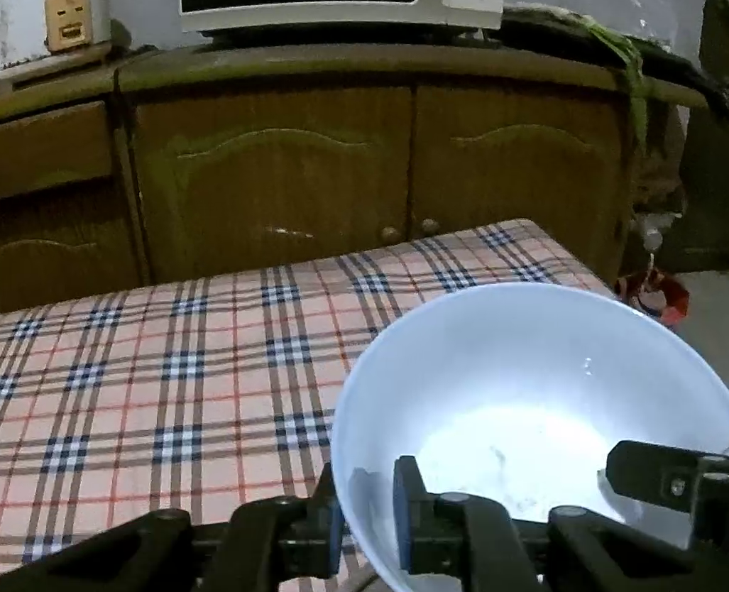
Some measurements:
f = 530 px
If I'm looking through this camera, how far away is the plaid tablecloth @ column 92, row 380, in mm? It's roughly 424 mm from the lens.
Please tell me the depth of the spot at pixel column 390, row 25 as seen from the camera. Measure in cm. Roughly 66.4 cm from the viewpoint.
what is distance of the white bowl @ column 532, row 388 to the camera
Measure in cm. 20.8 cm.
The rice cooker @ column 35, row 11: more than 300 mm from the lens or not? Yes.
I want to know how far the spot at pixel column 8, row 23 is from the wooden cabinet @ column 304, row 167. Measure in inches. It's about 20.5 in.
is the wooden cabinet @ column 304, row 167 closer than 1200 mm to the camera Yes.
